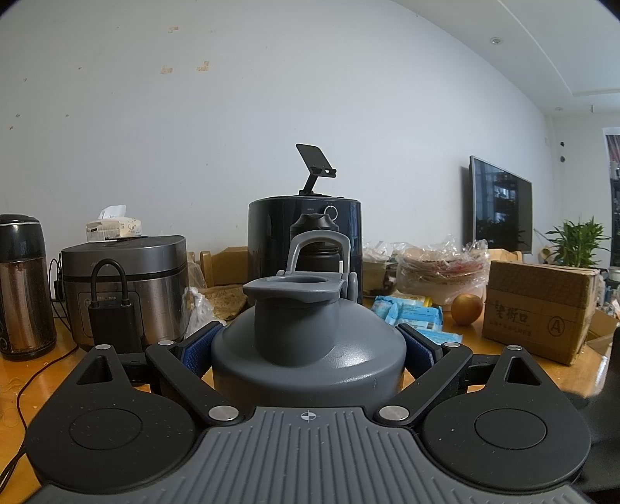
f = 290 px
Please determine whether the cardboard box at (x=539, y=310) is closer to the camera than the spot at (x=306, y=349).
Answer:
nope
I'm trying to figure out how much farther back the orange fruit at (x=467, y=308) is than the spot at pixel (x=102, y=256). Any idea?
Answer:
Taking the spot at pixel (x=102, y=256) as the reference, the orange fruit at (x=467, y=308) is farther away by 9.1 inches.
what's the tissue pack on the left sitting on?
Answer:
It's sitting on top of the grey and silver rice cooker.
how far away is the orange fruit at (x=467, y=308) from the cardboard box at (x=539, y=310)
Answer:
The actual distance between the cardboard box at (x=539, y=310) and the orange fruit at (x=467, y=308) is close to 7.9 inches.
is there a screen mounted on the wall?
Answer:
Yes, a dark flat screen is mounted on the wall at the right.
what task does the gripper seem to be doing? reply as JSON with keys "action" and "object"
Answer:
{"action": "grasping or about to grasp", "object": "grey bottle-like container with a carry loop"}
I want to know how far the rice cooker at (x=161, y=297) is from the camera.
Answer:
The distance between the lens and the rice cooker at (x=161, y=297) is 17.2 inches.
